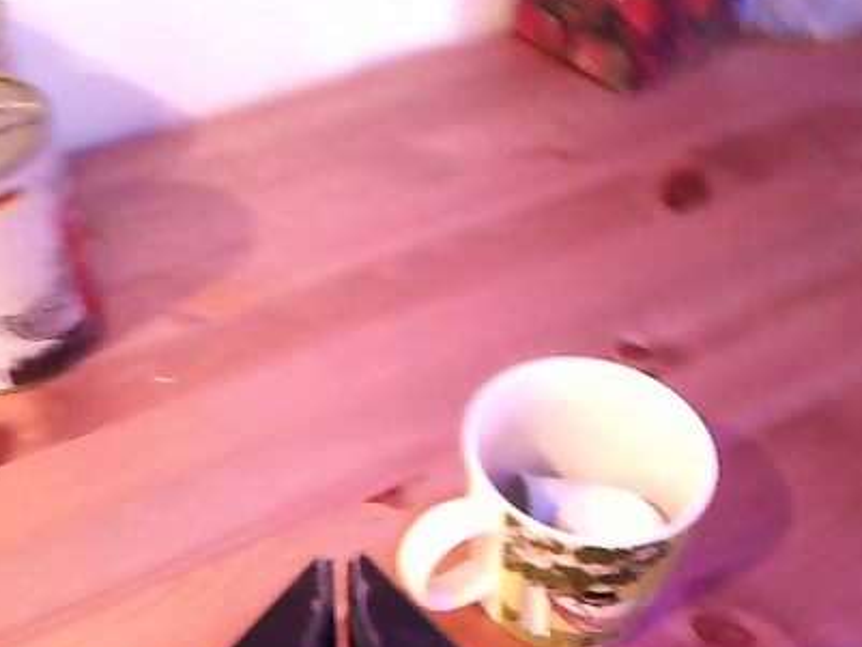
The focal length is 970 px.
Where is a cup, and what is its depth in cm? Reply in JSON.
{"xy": [590, 420], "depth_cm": 36.5}
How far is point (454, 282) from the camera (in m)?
0.513
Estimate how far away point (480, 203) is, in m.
0.562
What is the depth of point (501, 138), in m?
0.610
